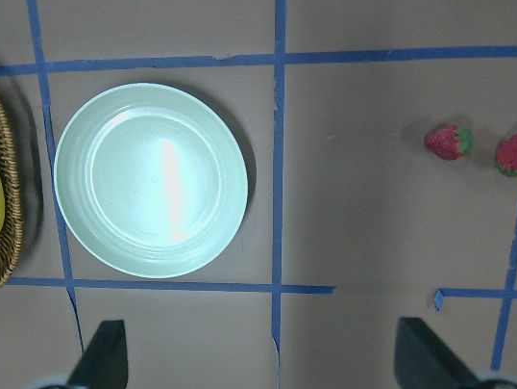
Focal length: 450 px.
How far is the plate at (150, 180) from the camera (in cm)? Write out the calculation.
Actual size ≈ 19.8 cm
Opposite edges: (150, 84), (150, 277)
Size in the image = 277 − 84 = 193 px
Distance from the camera = focal length × actual size / size in the image = 450 × 19.8 / 193 = 46.2 cm
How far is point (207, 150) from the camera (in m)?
0.448
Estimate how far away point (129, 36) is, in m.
0.432
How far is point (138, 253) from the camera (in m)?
0.487
